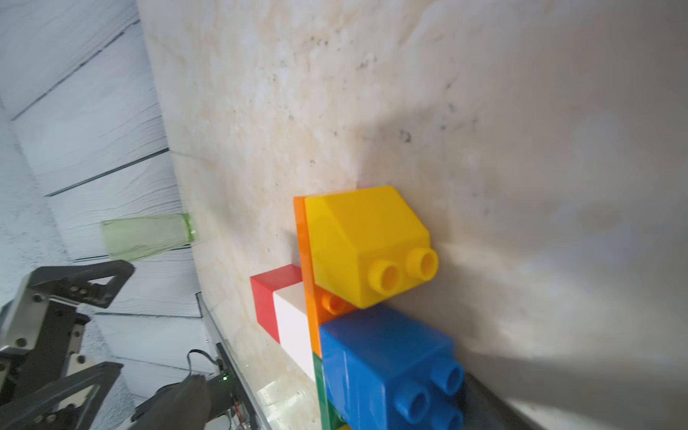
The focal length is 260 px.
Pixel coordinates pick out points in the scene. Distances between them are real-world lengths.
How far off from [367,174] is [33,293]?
0.31 metres

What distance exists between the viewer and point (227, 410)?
1.436 ft

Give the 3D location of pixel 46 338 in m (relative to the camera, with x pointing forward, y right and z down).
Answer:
(0.204, -0.259, 0.099)

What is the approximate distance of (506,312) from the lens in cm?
7.5

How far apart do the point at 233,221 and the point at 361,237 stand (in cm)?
23.2

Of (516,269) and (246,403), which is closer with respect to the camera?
(516,269)

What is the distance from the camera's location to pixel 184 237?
507mm

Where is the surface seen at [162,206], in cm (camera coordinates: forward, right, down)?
(58.8, -43.1, -1.7)

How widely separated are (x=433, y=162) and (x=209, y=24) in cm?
22.3

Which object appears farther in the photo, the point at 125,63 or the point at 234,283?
the point at 125,63

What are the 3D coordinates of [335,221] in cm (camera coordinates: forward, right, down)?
(7.6, -0.3, 0.2)

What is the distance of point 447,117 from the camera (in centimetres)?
7.7

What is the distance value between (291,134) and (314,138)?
23 mm

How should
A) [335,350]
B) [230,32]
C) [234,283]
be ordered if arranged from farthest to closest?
[234,283], [230,32], [335,350]

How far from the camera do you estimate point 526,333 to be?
2.84 inches

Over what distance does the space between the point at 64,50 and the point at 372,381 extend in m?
0.74

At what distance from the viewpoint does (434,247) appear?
3.48 inches

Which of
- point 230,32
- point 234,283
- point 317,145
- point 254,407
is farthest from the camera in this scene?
point 254,407

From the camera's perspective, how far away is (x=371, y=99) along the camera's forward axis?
0.10m

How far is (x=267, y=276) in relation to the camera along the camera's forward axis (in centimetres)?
15.5

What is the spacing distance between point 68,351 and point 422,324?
12.26 inches

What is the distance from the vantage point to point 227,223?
0.964ft

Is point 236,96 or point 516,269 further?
point 236,96
